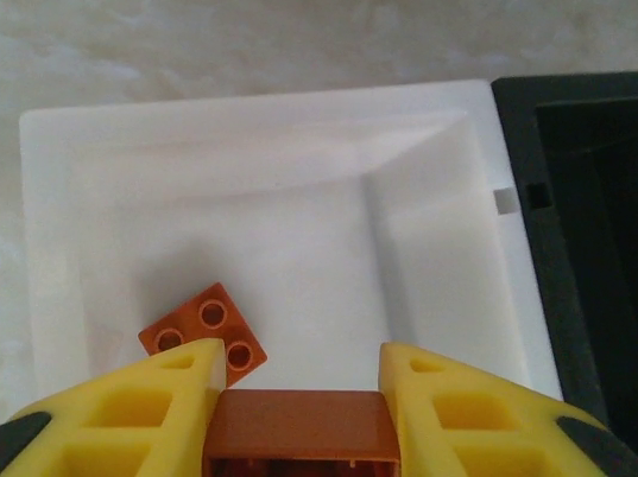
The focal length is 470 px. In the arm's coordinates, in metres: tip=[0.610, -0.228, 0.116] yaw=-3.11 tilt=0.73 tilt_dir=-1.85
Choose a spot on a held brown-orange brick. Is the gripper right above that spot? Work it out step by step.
Held brown-orange brick: pixel (298, 431)
Where the gripper would land: (301, 366)
Gap right in the picture: about -0.005 m
Gap up in the picture: about -0.008 m
Picture right, in the arm's axes = (cos(yaw), sin(yaw)) = (cos(-3.11), sin(-3.11)) = (-1.000, -0.032)
Picture up, in the arm's axes = (-sin(yaw), cos(yaw)) = (0.032, -1.000)
Move = gap right * picture right + gap up * picture up = -0.005 * (-1.000, -0.032) + (-0.008) * (0.032, -1.000) = (0.005, 0.008) m
New position = tip + move = (0.610, -0.228) + (0.005, 0.008) = (0.615, -0.220) m
Distance to move = sqrt(0.005^2 + 0.008^2) = 0.009 m
Lined up (within 0.02 m)? 0.009 < 0.02, so yes
